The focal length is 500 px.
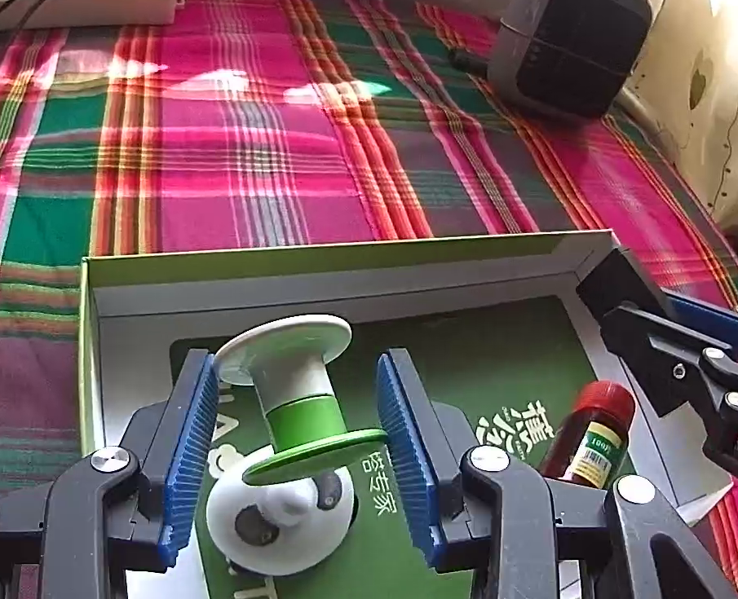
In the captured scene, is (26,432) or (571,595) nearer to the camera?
(26,432)

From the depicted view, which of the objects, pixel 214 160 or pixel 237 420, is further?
pixel 214 160

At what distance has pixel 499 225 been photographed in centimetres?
26.9

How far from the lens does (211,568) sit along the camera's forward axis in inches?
5.16

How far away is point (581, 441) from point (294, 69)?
0.27m

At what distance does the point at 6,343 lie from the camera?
143 millimetres

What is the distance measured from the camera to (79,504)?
64mm

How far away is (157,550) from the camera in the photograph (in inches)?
2.58

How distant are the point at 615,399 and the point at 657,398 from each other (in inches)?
1.04

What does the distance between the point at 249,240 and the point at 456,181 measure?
5.14 inches

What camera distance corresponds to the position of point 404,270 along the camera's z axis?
19.7 centimetres

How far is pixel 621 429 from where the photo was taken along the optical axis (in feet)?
0.57

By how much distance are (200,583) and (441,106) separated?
30.4cm

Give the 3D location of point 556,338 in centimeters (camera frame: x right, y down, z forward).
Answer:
(9.1, 2.0, 23.1)

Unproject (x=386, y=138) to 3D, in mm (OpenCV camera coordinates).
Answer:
(11, -92, 279)

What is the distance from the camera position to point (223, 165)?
22.4 centimetres

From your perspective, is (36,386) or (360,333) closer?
(36,386)

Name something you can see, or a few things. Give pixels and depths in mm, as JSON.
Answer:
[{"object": "power strip", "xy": [19, 2], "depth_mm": 223}, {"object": "green-lined white box", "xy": [377, 263], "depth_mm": 188}, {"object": "white-and-green spool", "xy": [296, 398], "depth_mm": 107}, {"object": "small red-capped bottle", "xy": [589, 434], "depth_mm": 168}, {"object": "pink-and-green plaid cloth", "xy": [214, 121], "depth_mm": 238}]
